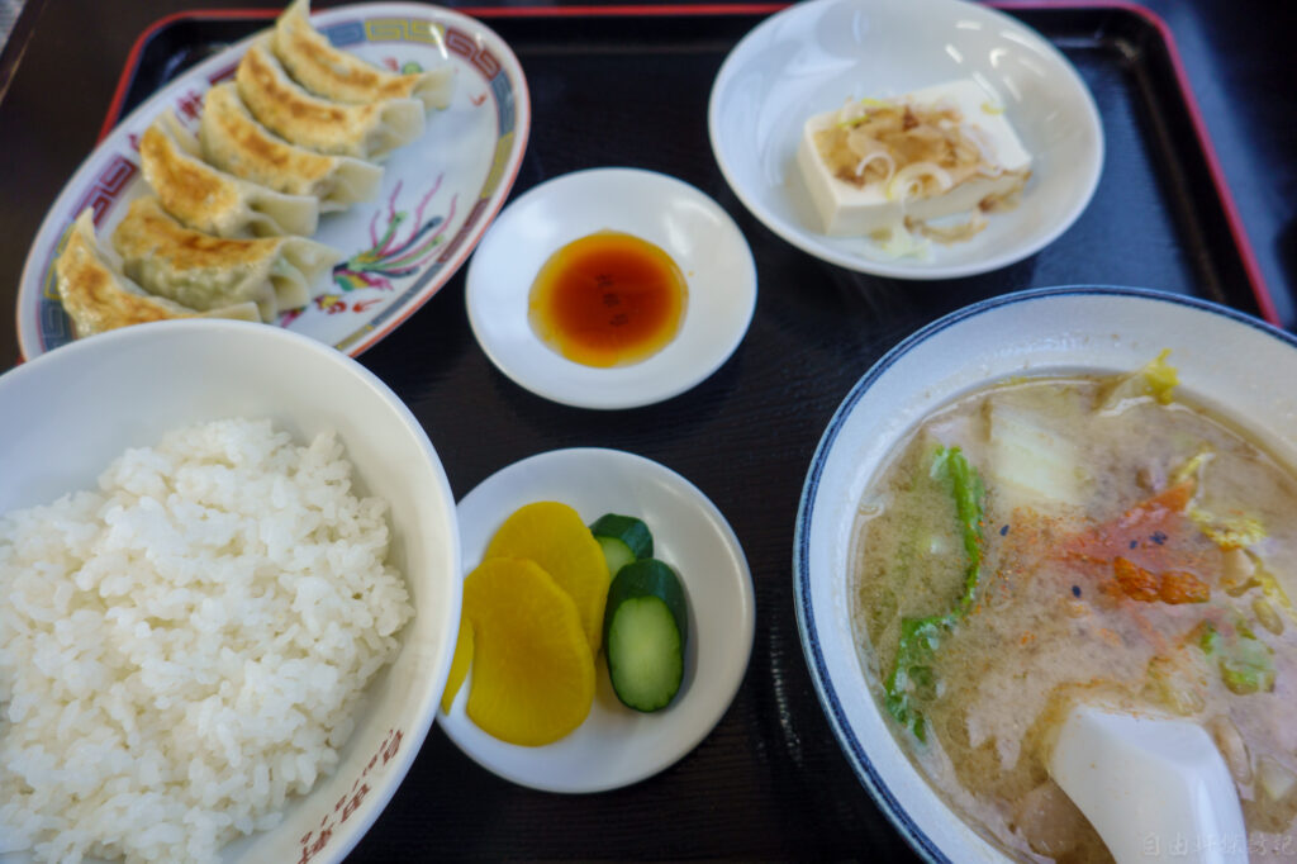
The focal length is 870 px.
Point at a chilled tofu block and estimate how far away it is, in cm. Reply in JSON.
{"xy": [910, 158], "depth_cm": 31.0}
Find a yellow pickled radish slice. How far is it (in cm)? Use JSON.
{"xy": [526, 654], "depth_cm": 21.7}
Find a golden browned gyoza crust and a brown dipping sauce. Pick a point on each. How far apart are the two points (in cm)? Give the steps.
Golden browned gyoza crust: at (217, 264), depth ≈ 28.5 cm
Brown dipping sauce: at (607, 300), depth ≈ 30.6 cm
Difference in the image plane ≈ 12.8 cm
Depth difference = 30.6 - 28.5 = 2.1 cm
Straight-line distance = √(difference in the image plane² + depth difference²) = √(12.8² + 2.1²) = 13.0 cm
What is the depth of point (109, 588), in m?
0.188
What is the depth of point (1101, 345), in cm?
23.0
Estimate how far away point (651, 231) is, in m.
0.317
